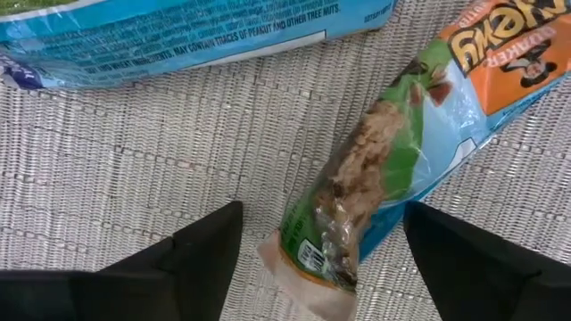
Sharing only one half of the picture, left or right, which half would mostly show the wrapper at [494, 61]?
right

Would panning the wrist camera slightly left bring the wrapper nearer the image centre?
no

